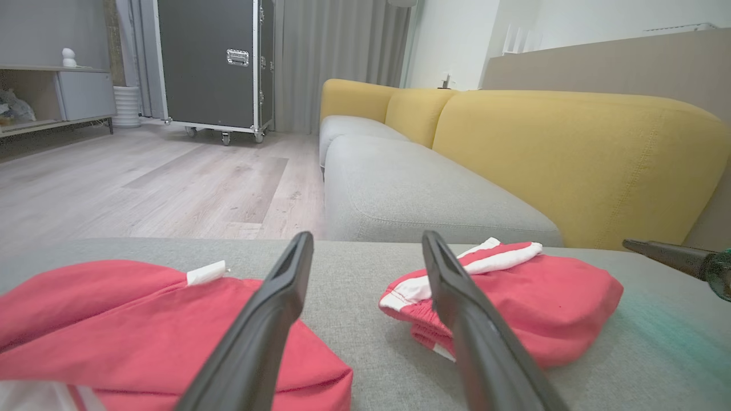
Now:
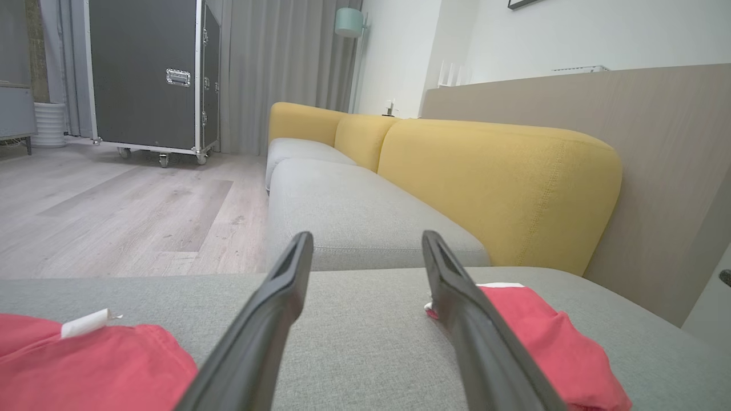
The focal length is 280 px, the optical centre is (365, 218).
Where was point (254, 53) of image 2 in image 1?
[307, 30]
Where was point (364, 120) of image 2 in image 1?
[418, 94]
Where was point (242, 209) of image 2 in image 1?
[298, 185]
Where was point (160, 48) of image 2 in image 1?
[221, 29]
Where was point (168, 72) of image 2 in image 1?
[228, 52]
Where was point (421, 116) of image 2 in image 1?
[482, 87]
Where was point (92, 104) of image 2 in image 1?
[163, 86]
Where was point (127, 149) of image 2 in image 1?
[193, 128]
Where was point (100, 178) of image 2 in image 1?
[172, 155]
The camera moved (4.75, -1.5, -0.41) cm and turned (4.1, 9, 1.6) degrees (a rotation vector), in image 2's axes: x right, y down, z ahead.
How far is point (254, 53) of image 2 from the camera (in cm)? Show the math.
Match in image 1: (307, 30)
Lens distortion: small
With the camera's turn undone = (307, 30) rotated by (-4.1, -9, -1.6) degrees = (258, 52)
Disparity in x = 258 - 254 = 4 px, too small to triangulate
Depth ≈ 303.5 cm
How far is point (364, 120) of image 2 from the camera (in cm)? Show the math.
Match in image 1: (418, 94)
Lens distortion: small
With the camera's turn undone = (418, 94) rotated by (-4.1, -9, -1.6) degrees = (370, 118)
Disparity in x = 370 - 364 = 6 px, too small to triangulate
Depth ≈ 198.8 cm
